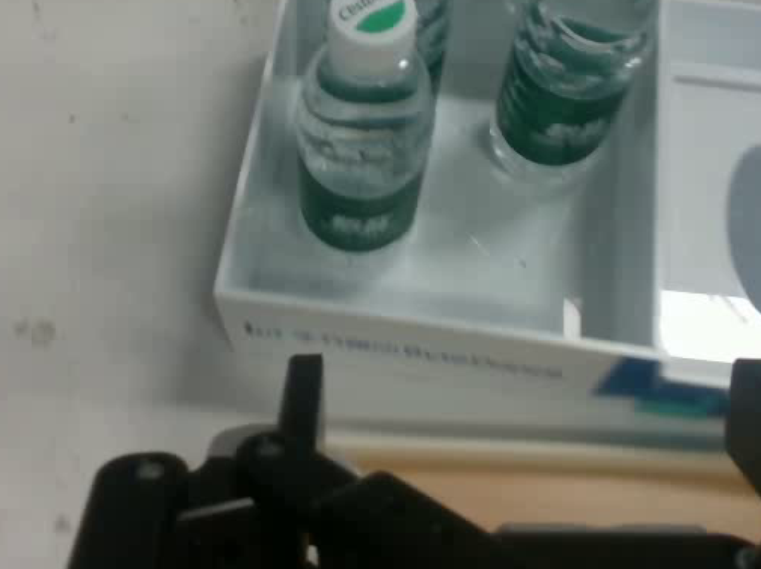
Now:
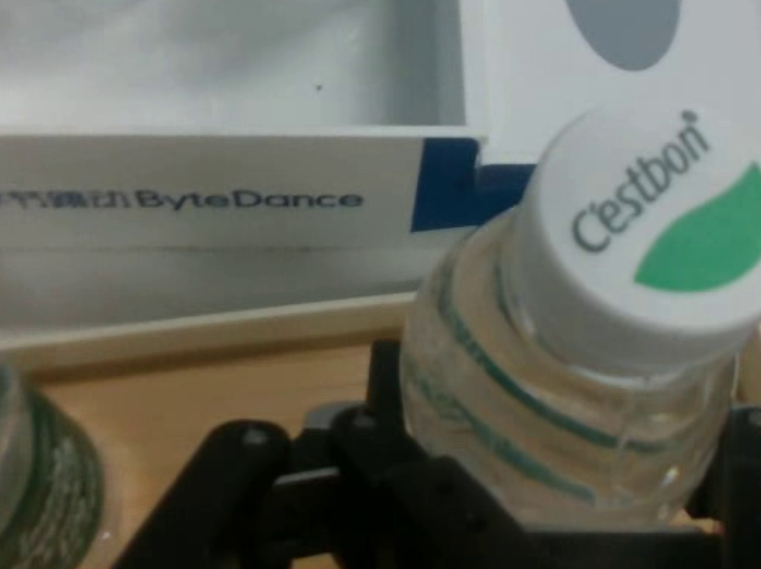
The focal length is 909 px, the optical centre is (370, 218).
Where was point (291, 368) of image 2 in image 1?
[494, 483]
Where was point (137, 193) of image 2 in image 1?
[406, 347]
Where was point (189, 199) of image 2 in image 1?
[439, 355]
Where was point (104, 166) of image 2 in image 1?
[395, 333]
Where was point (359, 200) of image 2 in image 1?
[560, 375]
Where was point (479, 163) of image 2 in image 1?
[659, 374]
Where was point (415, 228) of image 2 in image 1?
[596, 393]
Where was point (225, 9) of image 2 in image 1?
[458, 192]
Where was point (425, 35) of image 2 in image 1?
[607, 233]
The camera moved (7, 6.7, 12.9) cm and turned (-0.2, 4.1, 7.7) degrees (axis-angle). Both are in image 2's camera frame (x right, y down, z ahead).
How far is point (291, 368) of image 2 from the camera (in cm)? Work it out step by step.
Match in image 1: (494, 483)
Lens distortion: small
Without the rotation = (494, 483) rotated by (0.2, -4.1, -7.7) degrees = (462, 463)
Disparity in x = 462 - 291 = 171 px
Pixels from centre = 462 - 370 = 92 px
Depth = (focal length · move right - pixels from centre · move ahead) / disparity = (909 · 7 - 92 · 12.9) / 171 = (6363 - 1186.8) / 171 = 5176.2 / 171 = 30.3 cm
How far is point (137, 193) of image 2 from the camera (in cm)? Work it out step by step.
Match in image 1: (406, 347)
Lens distortion: small
Without the rotation = (406, 347) rotated by (0.2, -4.1, -7.7) degrees = (358, 342)
Disparity in x = 358 - 137 = 221 px
Pixels from centre = 358 - 370 = -12 px
Depth = (focal length · move right - pixels from centre · move ahead) / disparity = (909 · 7 - (-12) · 12.9) / 221 = (6363 - (-154.8)) / 221 = 6517.8 / 221 = 29.5 cm
